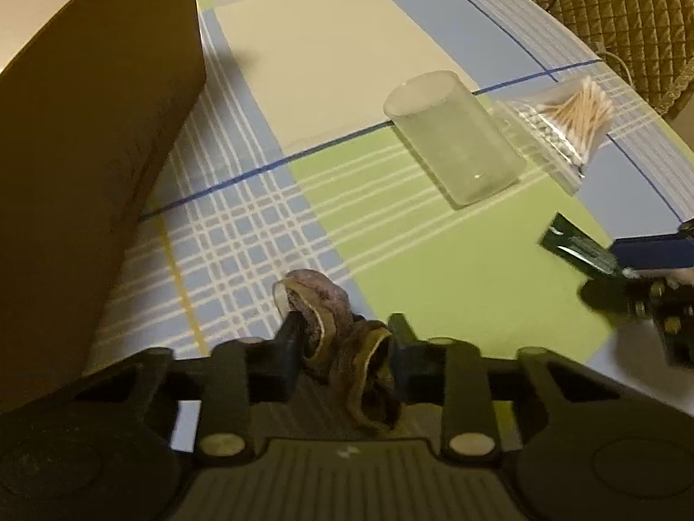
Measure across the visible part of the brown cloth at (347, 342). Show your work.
Actual size: about 2.7 cm
Edge pixels: (312, 377), (371, 320)
Apparent size = sqrt((371 - 312)^2 + (377 - 320)^2) = 82 px
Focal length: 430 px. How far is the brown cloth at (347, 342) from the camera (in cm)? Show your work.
Distance from the camera = focal length * actual size / apparent size = 430 * 2.7 / 82 = 14.2 cm
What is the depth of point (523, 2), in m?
0.368
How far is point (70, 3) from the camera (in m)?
0.107
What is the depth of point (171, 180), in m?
0.217
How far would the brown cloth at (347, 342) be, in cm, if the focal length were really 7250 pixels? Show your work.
Distance from the camera = focal length * actual size / apparent size = 7250 * 2.7 / 82 = 238.7 cm
